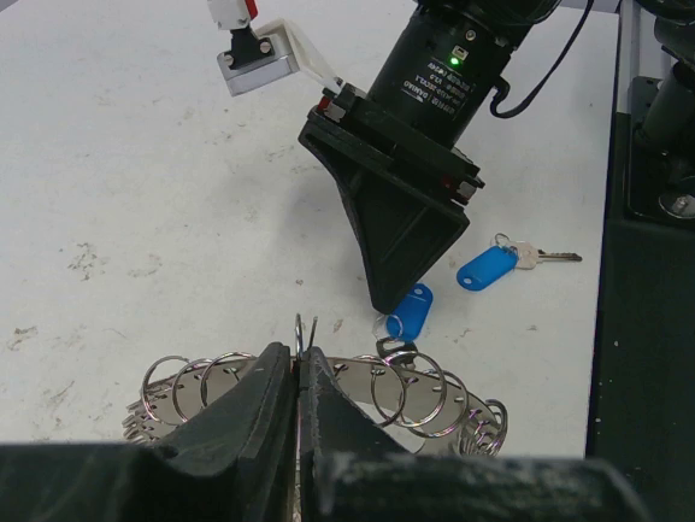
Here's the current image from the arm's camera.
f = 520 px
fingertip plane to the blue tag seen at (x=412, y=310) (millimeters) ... 127
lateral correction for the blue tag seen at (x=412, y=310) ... right
